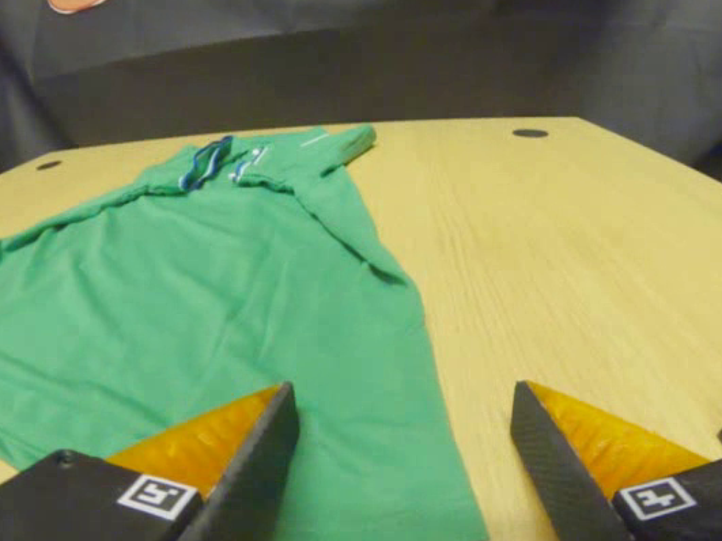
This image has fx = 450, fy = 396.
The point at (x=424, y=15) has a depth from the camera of 22.3 inches.
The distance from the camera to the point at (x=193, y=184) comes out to 17.6 inches.
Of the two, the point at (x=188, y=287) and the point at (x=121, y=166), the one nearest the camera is the point at (x=188, y=287).
